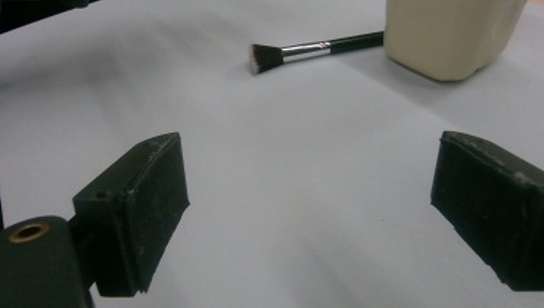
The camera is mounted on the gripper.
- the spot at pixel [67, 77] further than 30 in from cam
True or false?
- False.
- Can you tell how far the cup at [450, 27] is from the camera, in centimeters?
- Around 21.9 cm.
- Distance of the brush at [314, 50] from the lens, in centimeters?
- Around 30.2 cm.
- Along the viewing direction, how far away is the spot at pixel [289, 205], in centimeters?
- Around 19.7 cm.
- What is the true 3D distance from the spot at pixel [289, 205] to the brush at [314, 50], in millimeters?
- Around 169 mm.
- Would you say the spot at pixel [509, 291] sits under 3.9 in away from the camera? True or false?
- False.
